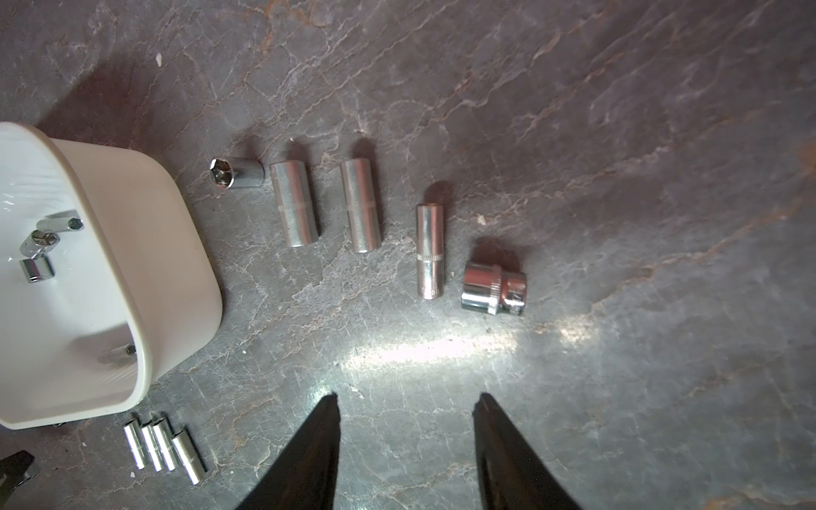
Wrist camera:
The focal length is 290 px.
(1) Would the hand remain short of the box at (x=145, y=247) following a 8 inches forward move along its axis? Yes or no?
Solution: no
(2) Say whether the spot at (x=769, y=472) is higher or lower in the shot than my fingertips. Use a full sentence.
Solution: The spot at (x=769, y=472) is lower in the shot.
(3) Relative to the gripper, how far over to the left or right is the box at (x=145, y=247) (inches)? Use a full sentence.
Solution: The sideways correction needed to align the end effector with the box at (x=145, y=247) is 6.2 inches left.
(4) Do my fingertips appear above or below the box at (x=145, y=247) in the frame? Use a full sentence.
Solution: The fingertips appear below the box at (x=145, y=247) in the frame.
